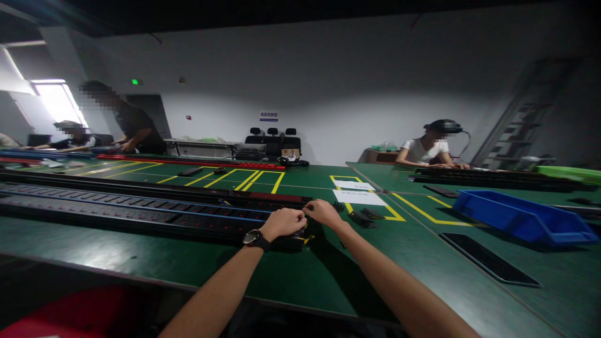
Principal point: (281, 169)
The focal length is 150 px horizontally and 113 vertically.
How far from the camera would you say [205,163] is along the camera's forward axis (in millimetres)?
1197

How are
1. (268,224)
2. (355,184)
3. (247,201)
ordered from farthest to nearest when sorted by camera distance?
1. (355,184)
2. (247,201)
3. (268,224)

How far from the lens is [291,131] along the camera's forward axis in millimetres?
3026

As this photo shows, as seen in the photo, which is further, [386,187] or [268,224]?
[386,187]

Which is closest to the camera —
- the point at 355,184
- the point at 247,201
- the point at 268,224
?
the point at 268,224

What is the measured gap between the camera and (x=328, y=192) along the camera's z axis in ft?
2.514

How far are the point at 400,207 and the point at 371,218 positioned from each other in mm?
222

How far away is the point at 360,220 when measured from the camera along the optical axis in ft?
1.717

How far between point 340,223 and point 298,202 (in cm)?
19.2

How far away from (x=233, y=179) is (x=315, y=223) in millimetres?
606

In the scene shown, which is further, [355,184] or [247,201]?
[355,184]

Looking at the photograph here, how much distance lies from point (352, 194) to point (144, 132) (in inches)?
88.10

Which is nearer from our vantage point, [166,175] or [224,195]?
[224,195]

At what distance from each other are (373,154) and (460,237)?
2.922 meters

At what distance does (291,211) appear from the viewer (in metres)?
0.411

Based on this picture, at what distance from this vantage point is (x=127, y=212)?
1.553ft

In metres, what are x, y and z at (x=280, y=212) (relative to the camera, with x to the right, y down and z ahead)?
(-0.004, 0.161, 0.411)

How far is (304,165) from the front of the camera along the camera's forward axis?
127.7 centimetres

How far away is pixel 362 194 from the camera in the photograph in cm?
76.7

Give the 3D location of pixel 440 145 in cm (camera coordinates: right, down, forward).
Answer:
(164.1, -32.3, 151.7)

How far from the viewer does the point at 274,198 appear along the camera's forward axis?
1.918 ft

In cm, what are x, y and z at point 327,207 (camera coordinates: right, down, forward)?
(14.2, 15.8, 45.2)

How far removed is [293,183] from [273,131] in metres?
2.574
